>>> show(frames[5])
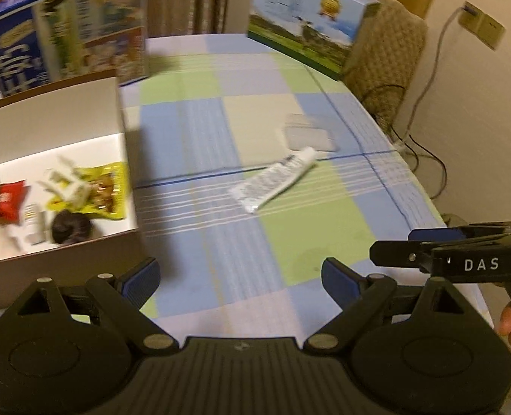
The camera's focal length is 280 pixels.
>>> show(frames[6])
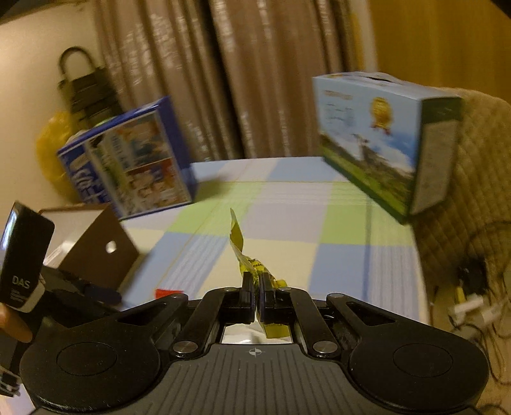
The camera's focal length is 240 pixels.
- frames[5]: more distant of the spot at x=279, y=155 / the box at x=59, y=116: The spot at x=279, y=155
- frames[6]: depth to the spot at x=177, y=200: 0.50 m
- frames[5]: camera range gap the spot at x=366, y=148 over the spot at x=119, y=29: 0.12 m
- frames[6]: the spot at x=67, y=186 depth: 1.33 m
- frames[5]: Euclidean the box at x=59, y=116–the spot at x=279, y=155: 0.33 m
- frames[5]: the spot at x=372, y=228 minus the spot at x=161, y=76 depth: -0.11 m
